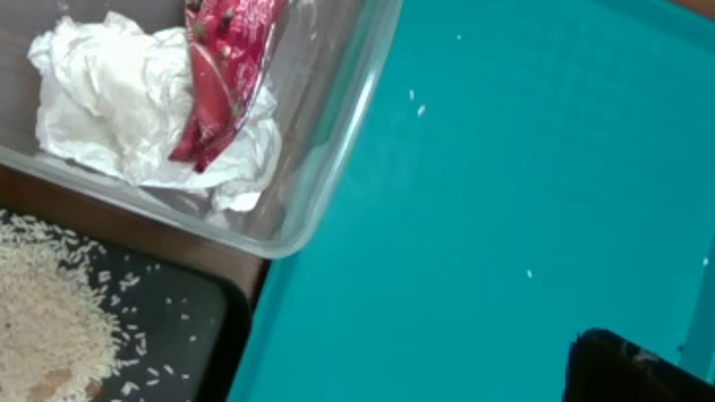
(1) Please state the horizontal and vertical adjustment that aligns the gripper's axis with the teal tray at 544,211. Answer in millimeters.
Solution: Right by 184 millimeters, then down by 162 millimeters
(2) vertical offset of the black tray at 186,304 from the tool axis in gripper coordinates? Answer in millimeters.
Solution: Down by 191 millimeters
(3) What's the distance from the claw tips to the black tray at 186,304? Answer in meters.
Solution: 0.300 meters
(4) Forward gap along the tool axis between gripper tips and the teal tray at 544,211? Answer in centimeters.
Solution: 28.2 centimeters
